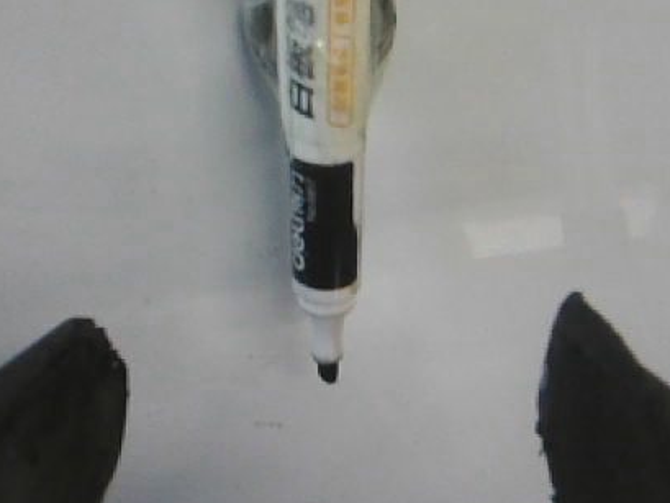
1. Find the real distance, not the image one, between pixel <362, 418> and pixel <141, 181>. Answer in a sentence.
The vector from pixel <362, 418> to pixel <141, 181> has a length of 9.7 centimetres.
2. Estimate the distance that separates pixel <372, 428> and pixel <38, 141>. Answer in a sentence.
The straight-line distance between pixel <372, 428> and pixel <38, 141> is 12.3 centimetres.
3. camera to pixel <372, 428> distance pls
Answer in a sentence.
The camera depth at pixel <372, 428> is 23.7 centimetres.
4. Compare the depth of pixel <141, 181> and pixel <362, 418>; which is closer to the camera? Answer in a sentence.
Of pixel <141, 181> and pixel <362, 418>, the camera is closer to pixel <141, 181>.
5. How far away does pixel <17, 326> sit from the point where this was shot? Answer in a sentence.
Pixel <17, 326> sits 20.1 centimetres from the camera.
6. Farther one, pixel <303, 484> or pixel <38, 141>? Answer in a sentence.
Given pixel <303, 484> and pixel <38, 141>, the farther one from the lens is pixel <303, 484>.
